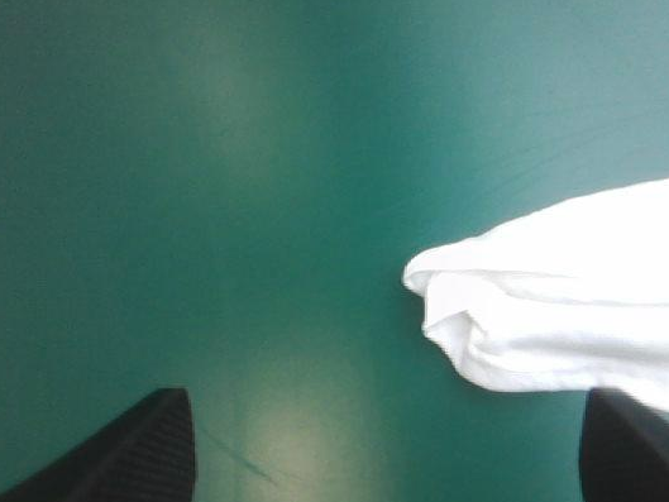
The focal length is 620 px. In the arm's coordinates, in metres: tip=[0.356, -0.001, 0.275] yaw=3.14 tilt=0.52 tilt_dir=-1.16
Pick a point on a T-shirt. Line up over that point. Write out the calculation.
T-shirt: at (619, 312)
Where the gripper would land: (477, 373)
Gap right in the picture ≈ 0.065 m
Gap up in the picture ≈ 0.026 m
Picture right, in the arm's axes = (cos(yaw), sin(yaw)) = (cos(3.14), sin(3.14)) = (-1.000, 0.002)
Picture up, in the arm's axes = (-sin(yaw), cos(yaw)) = (-0.002, -1.000)
Move = gap right * picture right + gap up * picture up = 0.065 * (-1.000, 0.002) + 0.026 * (-0.002, -1.000) = (-0.065, -0.026) m
Target = tip + move = (0.356, -0.001) + (-0.065, -0.026) = (0.291, -0.027) m
Length of the move = sqrt((-0.065)^2 + (-0.026)^2) = 0.070 m
Lined up already (within 0.02 m)? 0.070 >= 0.02, so no
